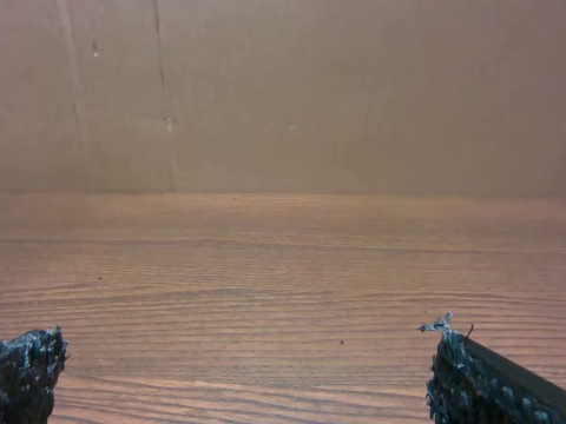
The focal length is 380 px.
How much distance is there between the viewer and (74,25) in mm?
523

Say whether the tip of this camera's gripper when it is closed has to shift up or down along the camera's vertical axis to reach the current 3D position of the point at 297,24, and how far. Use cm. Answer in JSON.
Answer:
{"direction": "up", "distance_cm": 29.4}

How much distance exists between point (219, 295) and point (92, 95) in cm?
39.0

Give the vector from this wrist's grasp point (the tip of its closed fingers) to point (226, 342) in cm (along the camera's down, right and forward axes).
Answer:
(8.1, -4.2, 24.2)

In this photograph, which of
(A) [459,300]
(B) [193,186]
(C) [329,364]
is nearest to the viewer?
(C) [329,364]

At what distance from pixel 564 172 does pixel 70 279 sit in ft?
2.354

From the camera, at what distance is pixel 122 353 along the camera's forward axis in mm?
319

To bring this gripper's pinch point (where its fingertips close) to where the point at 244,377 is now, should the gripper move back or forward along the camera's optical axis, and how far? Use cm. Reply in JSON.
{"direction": "forward", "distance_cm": 20.9}

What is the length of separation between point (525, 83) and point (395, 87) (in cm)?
18.0

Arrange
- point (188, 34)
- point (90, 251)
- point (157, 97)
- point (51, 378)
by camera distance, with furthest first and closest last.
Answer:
point (157, 97) → point (188, 34) → point (90, 251) → point (51, 378)

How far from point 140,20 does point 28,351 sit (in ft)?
1.829

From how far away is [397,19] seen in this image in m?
0.528

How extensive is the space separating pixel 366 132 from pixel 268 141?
0.150m

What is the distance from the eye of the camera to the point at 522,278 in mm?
435

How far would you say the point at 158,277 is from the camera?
1.369 ft

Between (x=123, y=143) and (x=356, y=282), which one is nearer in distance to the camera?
(x=356, y=282)

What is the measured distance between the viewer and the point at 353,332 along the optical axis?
0.353m

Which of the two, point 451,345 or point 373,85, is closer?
point 451,345

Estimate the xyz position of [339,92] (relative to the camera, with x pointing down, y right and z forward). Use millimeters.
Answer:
(-176, 81, 568)

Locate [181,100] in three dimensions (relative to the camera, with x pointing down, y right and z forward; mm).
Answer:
(-170, -156, 570)

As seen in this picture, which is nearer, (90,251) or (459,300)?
(459,300)

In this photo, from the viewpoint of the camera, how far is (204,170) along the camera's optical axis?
618mm

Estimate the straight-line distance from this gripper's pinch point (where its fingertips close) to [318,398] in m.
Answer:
0.224

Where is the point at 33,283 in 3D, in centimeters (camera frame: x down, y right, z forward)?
(7.9, -27.7, 40.2)

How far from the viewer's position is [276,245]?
48.6 cm

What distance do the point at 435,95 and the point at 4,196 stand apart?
0.709 m

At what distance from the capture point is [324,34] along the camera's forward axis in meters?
0.535
